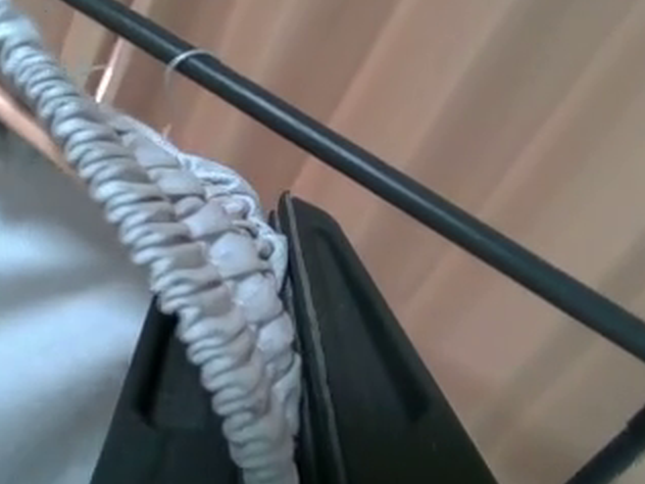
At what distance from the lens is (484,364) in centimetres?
91.3

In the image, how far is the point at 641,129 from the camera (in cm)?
74.5

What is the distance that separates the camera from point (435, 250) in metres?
0.845

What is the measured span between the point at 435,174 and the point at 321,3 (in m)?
0.234

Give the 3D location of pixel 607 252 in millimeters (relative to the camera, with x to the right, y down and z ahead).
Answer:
(314, 12, 812)

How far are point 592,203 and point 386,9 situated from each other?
1.027 ft

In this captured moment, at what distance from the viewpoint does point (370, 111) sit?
774 millimetres

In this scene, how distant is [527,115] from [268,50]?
11.34 inches

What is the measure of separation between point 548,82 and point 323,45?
0.773 feet

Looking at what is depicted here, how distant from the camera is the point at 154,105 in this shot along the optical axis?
0.813m

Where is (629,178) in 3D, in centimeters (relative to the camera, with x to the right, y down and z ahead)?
(32.0, -6.7, 76.9)

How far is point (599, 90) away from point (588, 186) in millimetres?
106

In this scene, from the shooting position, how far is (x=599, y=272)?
2.694ft

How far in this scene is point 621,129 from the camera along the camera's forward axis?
2.452ft

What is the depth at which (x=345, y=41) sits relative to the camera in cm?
73.7

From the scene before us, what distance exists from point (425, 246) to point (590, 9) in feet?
1.001

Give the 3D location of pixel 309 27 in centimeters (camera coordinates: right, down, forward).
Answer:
(-1.7, -23.6, 74.1)

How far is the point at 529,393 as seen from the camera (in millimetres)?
923
